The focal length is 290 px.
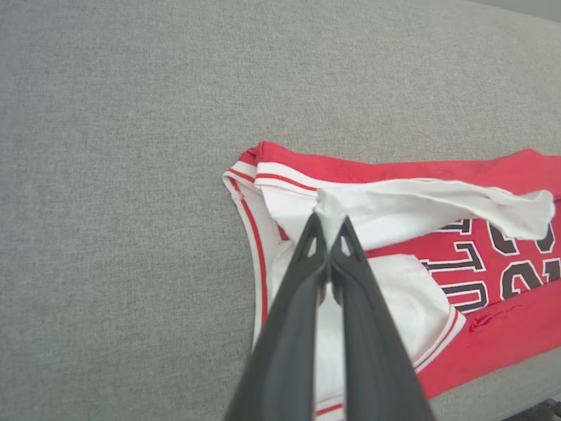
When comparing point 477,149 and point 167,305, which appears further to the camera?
point 477,149

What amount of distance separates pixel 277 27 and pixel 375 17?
0.118m

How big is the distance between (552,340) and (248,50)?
37.2cm

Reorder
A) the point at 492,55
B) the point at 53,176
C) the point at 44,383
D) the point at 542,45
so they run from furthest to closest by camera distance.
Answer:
the point at 542,45 > the point at 492,55 > the point at 53,176 > the point at 44,383

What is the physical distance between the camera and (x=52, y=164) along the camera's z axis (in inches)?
8.06

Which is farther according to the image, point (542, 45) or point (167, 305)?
point (542, 45)

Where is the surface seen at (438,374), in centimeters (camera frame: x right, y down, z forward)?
(11.7, 12.2, 19.9)

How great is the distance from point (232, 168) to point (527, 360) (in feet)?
0.997

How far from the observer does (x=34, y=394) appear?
0.174 metres

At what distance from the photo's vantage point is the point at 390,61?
0.896ft

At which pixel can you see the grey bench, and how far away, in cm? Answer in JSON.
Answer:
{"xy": [89, 176], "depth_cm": 20.5}

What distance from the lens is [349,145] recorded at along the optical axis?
0.236m

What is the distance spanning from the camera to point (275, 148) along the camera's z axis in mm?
210

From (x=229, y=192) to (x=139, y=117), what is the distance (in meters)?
0.087

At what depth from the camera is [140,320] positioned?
18.8 cm

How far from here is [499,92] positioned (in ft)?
0.940

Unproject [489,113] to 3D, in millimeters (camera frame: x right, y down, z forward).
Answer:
(223, -104, 273)

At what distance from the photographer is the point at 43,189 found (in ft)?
0.654
